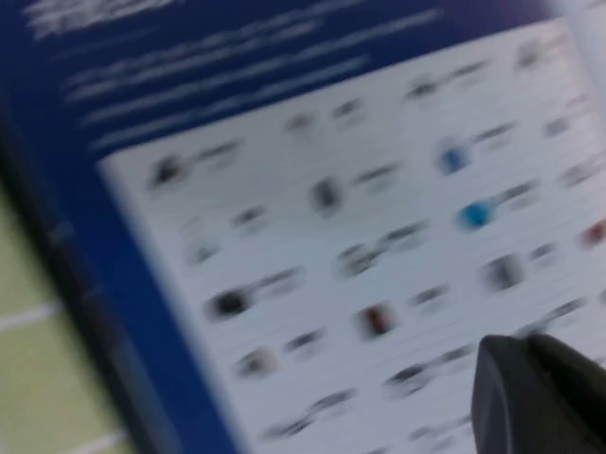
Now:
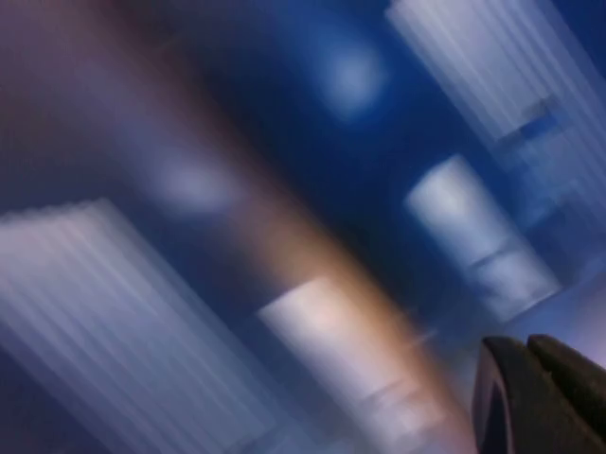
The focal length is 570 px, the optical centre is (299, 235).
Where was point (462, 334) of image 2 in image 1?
out of view
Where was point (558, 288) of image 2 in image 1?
out of view
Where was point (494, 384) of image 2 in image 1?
on the gripper
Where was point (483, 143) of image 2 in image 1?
out of view
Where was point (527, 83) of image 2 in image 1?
out of view
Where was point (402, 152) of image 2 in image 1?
out of view
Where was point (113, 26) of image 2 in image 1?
out of view
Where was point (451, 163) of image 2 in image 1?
out of view
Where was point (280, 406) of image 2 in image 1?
hidden
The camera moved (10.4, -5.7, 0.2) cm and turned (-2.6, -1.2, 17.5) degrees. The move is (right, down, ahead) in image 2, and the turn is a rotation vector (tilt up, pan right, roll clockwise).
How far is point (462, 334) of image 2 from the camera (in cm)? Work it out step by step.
Same point in image 1: out of view, so can't triangulate
Depth ≈ 24.5 cm
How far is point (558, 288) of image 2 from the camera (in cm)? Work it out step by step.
Same point in image 1: out of view, so can't triangulate
Depth ≈ 26.6 cm
